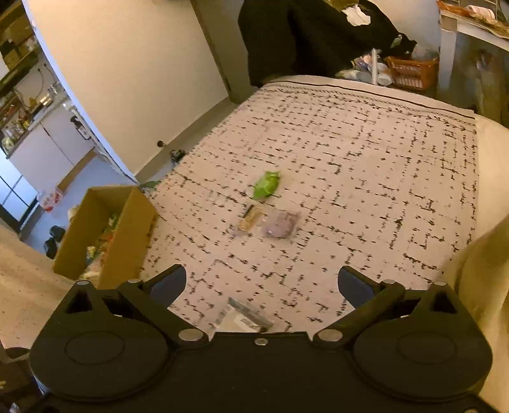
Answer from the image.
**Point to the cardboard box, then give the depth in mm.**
127,235, 343 mm

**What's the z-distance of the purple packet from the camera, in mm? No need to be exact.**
317 mm

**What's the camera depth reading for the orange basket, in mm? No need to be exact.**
426 mm

